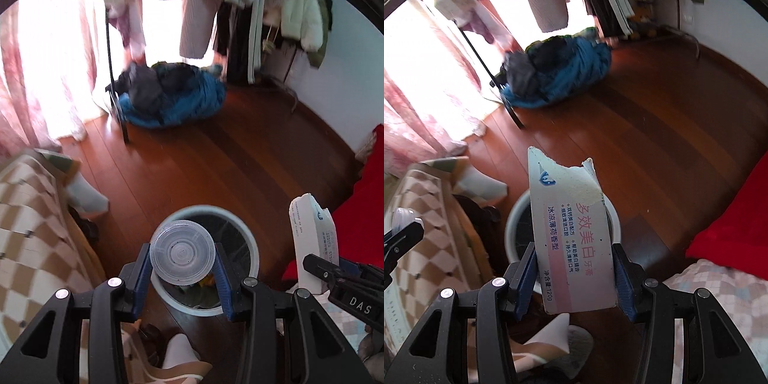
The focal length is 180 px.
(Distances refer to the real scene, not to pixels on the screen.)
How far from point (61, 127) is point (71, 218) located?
70.3 centimetres

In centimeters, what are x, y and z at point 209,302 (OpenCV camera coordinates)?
(4.3, 24.7, 35.5)

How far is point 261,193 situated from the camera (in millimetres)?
798

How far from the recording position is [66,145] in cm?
84.3

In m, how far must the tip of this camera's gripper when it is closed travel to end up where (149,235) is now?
0.56

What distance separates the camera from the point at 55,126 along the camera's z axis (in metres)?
0.72

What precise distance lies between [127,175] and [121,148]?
18.7cm

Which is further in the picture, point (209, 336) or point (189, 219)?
point (209, 336)

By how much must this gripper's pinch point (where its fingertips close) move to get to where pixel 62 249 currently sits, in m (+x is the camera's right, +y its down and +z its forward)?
(-0.210, 0.054, 0.111)

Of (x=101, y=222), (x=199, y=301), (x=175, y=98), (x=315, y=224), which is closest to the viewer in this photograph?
(x=315, y=224)

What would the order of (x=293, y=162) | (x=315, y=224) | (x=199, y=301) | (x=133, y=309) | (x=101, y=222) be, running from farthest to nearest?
(x=293, y=162) → (x=101, y=222) → (x=199, y=301) → (x=315, y=224) → (x=133, y=309)

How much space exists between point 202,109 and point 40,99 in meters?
0.82

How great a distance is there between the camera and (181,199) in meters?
0.74

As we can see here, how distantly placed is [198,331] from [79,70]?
4.066 feet

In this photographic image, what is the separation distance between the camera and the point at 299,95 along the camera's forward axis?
128.2 cm

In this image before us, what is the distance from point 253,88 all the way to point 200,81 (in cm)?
75.9

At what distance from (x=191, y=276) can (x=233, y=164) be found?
80.6 centimetres

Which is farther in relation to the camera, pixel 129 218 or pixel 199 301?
pixel 129 218

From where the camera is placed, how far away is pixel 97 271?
0.33 m

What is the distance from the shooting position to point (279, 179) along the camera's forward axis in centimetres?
85.8

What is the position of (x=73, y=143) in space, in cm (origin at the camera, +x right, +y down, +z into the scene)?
(-67.7, -29.3, 85.4)

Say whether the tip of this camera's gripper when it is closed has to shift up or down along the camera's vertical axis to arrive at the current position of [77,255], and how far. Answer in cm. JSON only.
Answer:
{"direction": "down", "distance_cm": 7.9}

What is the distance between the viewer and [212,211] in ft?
1.40

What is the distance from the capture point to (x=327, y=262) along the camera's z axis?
0.13m

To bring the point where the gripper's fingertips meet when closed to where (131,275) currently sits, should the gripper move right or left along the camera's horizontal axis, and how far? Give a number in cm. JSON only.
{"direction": "left", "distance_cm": 2.0}

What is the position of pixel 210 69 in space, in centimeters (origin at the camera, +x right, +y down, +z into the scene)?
(10.9, -66.6, 81.6)

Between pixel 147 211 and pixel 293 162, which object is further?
pixel 293 162
